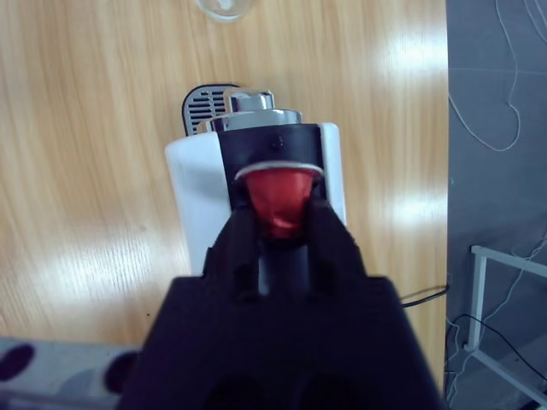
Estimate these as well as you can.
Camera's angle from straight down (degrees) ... 18°
